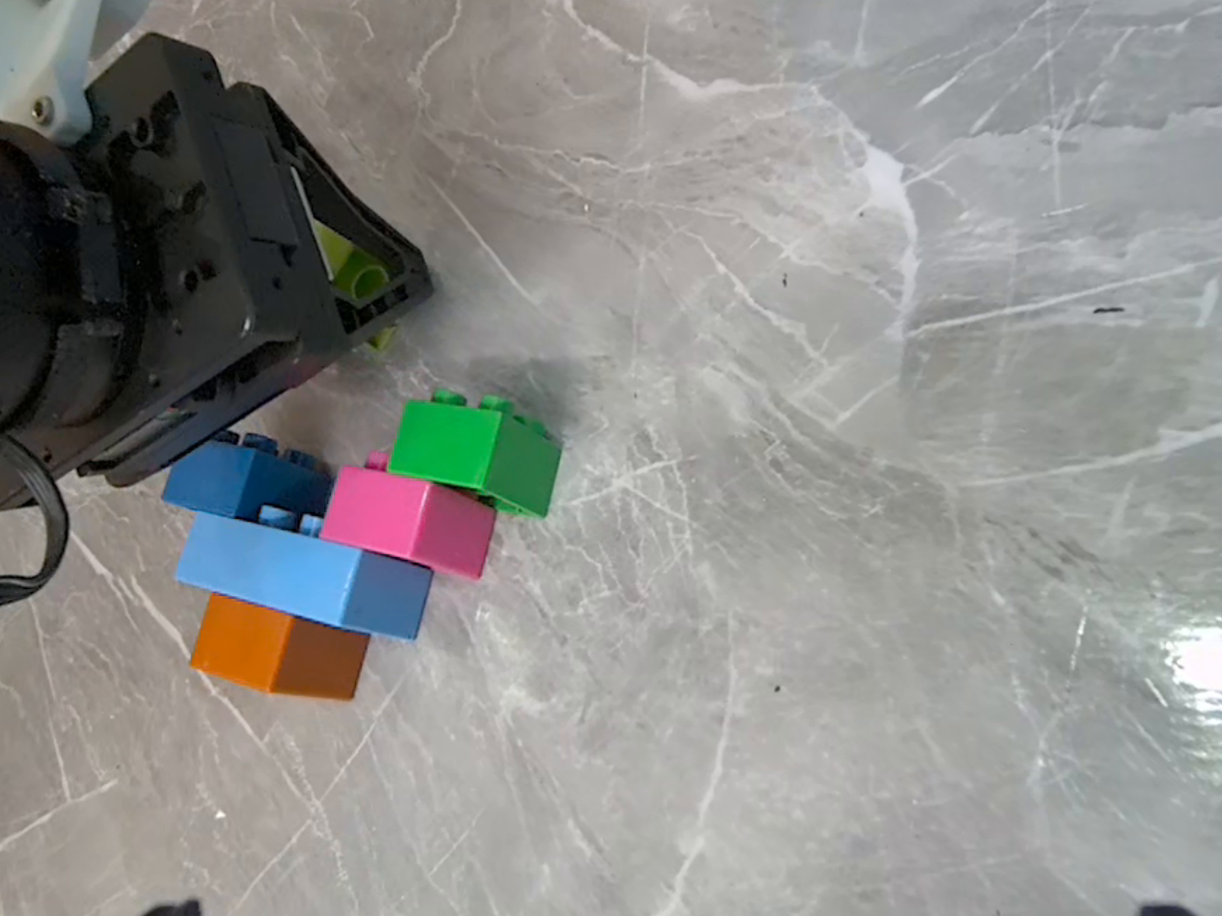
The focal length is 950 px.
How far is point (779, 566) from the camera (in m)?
0.23
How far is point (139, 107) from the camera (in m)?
0.20
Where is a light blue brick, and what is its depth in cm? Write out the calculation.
Location: (260, 564)
Edges: (192, 533), (425, 599)
Size in pixels = sqrt((425 - 192)^2 + (599 - 533)^2) = 242 px
Real size: about 6.9 cm
Distance = focal length * real size / size in pixels = 950 * 6.9 / 242 = 27.1 cm
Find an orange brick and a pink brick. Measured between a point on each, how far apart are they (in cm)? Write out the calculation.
Orange brick: pixel (268, 652), depth: about 24.6 cm
Pink brick: pixel (428, 523), depth: about 24.4 cm
Gap in the image plane: about 5.3 cm
Depth gap = 24.6 - 24.4 = 0.2 cm
Distance = sqrt(gap in the image plane^2 + depth gap^2) = sqrt(5.3^2 + 0.2^2) = 5.3 cm
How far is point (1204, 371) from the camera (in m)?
0.21
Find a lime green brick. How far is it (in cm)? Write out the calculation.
Location: (474, 448)
Edges: (401, 420), (555, 472)
Size in pixels = sqrt((555 - 401)^2 + (472 - 420)^2) = 163 px
Real size: about 4.3 cm
Distance = focal length * real size / size in pixels = 950 * 4.3 / 163 = 25.1 cm
